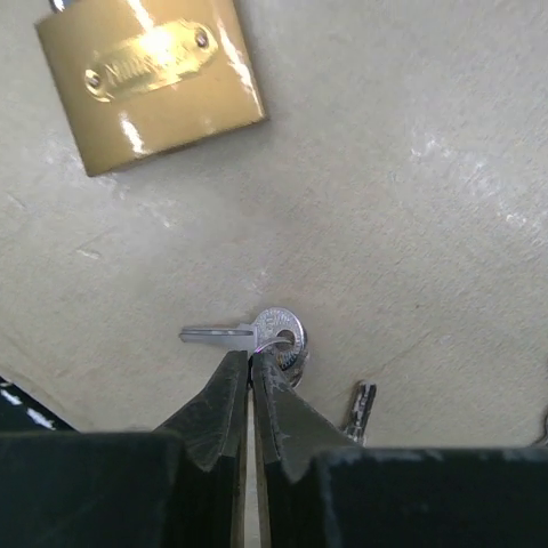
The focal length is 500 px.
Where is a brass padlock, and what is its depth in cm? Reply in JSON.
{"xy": [146, 56], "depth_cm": 13.4}
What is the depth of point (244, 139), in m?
0.150
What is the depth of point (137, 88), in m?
0.135
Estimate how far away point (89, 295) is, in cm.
17.3
